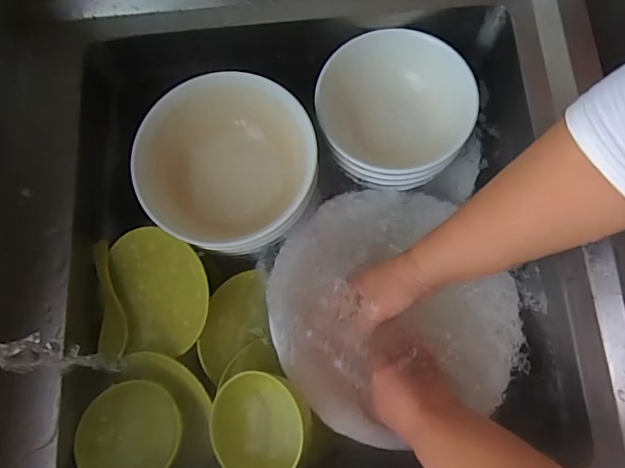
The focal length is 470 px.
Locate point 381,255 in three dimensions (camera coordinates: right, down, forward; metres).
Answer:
(0.081, 0.025, 0.556)

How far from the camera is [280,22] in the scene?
557 millimetres

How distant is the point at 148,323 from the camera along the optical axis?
0.539 meters

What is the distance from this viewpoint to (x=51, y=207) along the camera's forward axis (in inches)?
20.16

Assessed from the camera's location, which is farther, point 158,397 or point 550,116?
point 550,116

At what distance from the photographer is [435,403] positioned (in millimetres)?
437

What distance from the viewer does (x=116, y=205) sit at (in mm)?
593

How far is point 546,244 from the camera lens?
392 mm

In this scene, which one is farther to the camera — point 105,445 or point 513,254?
point 105,445

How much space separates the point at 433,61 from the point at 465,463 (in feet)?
1.477

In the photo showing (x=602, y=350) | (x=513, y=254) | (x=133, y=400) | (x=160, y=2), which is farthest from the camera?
(x=160, y=2)

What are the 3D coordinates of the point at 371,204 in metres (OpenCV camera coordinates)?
(0.073, -0.036, 0.582)

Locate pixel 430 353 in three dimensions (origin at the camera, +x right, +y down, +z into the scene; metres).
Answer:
(0.127, 0.129, 0.509)

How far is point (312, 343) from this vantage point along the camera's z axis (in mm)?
501

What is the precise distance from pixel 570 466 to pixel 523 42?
0.452 m

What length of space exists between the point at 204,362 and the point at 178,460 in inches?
4.01

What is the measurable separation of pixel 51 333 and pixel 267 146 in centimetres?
30.9

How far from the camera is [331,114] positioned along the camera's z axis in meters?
0.611

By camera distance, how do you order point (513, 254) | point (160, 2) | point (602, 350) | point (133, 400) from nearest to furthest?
point (513, 254) < point (602, 350) < point (133, 400) < point (160, 2)

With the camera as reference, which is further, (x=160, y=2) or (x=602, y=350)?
(x=160, y=2)

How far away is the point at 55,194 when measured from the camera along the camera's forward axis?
0.514m

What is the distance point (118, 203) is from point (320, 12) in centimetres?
33.8

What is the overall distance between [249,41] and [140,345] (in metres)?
0.390
